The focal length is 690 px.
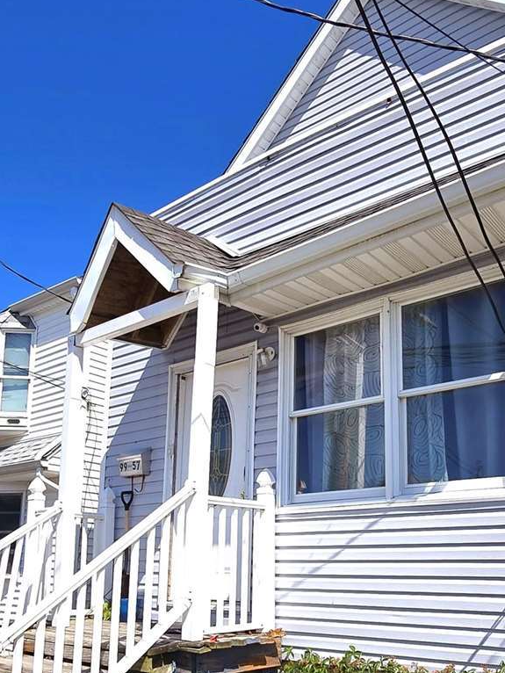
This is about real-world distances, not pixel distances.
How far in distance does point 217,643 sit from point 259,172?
15.4ft

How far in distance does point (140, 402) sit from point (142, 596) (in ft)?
7.00

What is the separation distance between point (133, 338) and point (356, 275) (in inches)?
97.0

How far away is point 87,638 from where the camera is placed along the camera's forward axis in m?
5.23

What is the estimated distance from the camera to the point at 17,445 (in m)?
14.9

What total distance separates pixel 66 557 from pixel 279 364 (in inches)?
103

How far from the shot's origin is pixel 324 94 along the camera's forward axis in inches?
316

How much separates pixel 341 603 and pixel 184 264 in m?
3.03

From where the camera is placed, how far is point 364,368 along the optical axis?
19.1ft

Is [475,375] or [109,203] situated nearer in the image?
[475,375]

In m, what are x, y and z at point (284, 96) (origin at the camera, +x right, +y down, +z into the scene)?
(0.38, -2.64, 8.55)

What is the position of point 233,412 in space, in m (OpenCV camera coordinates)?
(-0.18, 0.79, 6.71)

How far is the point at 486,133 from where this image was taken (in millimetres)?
5764

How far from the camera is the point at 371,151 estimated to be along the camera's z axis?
21.2 ft

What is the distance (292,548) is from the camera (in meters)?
5.68

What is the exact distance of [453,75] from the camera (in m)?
6.05

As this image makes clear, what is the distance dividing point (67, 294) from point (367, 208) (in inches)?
403

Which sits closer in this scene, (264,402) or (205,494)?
(205,494)

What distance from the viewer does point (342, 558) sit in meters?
5.34

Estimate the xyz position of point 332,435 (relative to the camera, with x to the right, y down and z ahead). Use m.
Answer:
(0.69, 0.88, 5.86)
